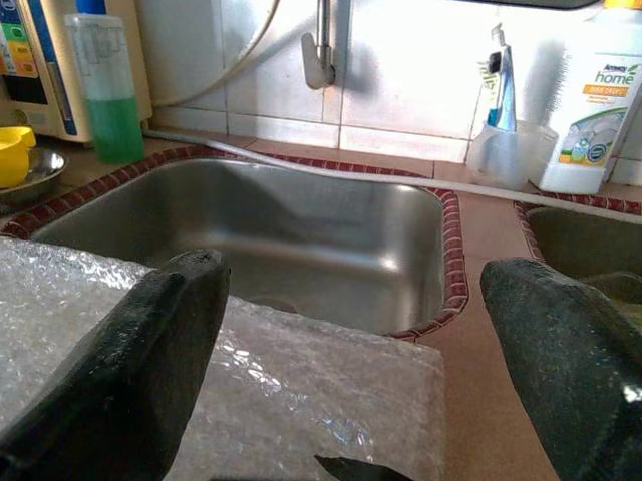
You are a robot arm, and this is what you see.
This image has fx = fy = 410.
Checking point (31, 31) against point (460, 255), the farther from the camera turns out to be point (31, 31).
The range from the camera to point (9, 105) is 53 cm.
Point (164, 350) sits 6 cm from the camera.
